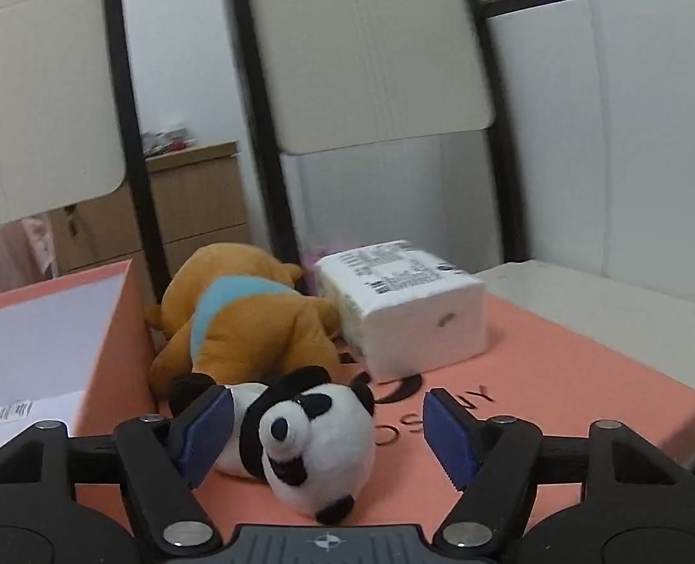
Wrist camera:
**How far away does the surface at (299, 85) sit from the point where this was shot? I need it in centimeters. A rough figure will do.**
That's 47 centimeters.

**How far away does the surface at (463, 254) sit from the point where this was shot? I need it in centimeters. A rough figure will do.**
That's 81 centimeters.

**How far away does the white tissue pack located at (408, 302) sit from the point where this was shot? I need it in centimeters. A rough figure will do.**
That's 30 centimeters.

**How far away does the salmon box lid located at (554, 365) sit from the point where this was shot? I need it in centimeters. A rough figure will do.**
That's 29 centimeters.

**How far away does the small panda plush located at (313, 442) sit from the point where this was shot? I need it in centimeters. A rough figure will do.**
That's 18 centimeters.

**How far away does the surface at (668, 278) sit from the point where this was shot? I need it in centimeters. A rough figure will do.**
That's 43 centimeters.

